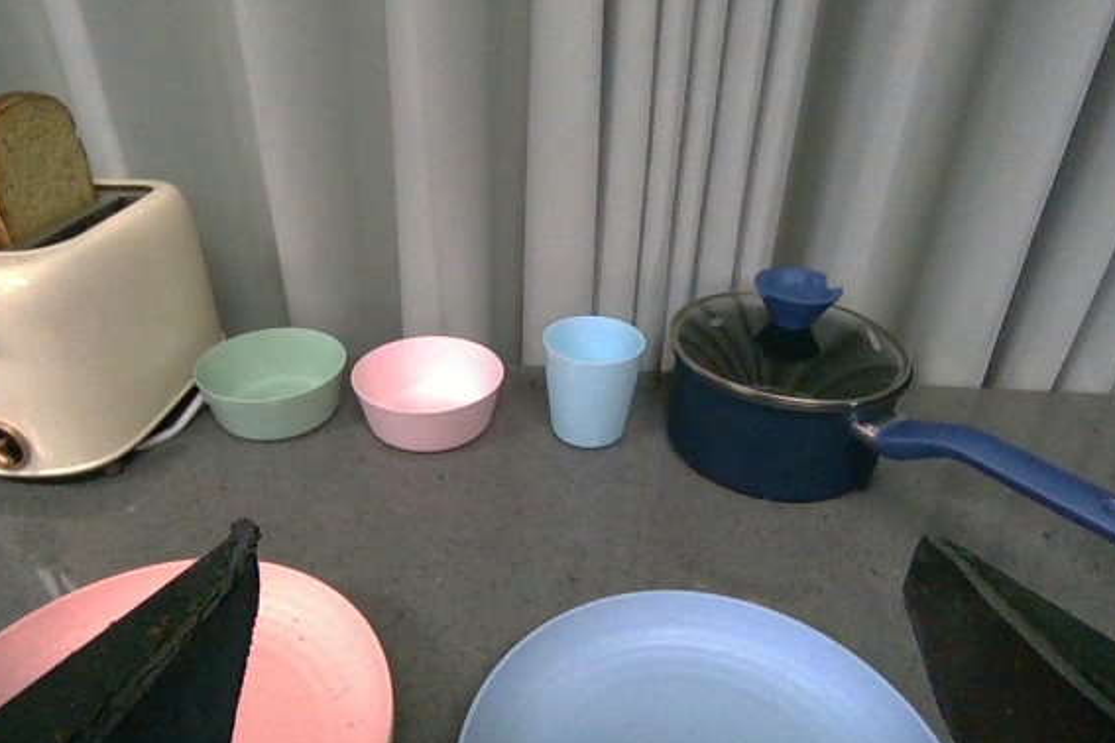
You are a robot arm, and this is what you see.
[request] Which half of the frame is the better place to drop a tool that must not touch the green bowl @ column 270, row 380, right or left?
[reply] right
[request] Hit the green bowl @ column 270, row 380 sideways toward the nearest side edge of the frame. Which way is that, left or right?
[reply] left
[request] After the wrist spins the camera 360 degrees about its viewing axis, where does the pot @ column 787, row 396 appear, right or left?
[reply] right
